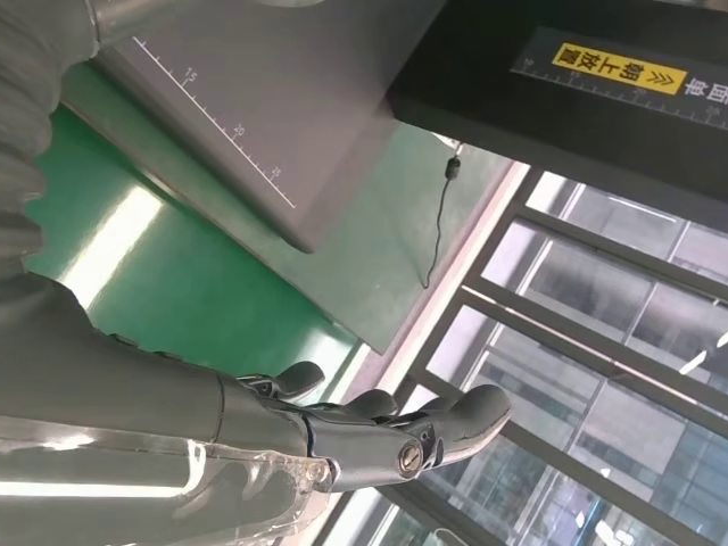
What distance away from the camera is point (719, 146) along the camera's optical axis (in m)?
0.317

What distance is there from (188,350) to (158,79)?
9.09 inches

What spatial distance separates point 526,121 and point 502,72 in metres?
0.052

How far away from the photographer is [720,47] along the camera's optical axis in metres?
0.341

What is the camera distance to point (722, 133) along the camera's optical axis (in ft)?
1.047

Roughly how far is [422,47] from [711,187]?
0.252 m

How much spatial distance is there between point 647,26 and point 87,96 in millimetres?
389

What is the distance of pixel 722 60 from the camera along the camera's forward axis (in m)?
0.337

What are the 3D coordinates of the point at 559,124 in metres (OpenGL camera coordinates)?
(0.146, 0.111, -0.361)

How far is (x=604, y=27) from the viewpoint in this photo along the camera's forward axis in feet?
1.237

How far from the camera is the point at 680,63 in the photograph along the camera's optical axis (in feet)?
1.137

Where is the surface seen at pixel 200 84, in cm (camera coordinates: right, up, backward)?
(-9.3, 10.7, -28.1)

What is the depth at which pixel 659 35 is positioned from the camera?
0.360 meters

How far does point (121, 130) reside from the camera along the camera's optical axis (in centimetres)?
28.4

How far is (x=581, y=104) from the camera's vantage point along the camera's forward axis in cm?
36.1

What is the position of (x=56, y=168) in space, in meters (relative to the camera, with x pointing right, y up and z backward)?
(-0.170, 0.058, -0.275)

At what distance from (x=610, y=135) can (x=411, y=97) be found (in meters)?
0.161

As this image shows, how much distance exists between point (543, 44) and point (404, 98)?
0.118 metres
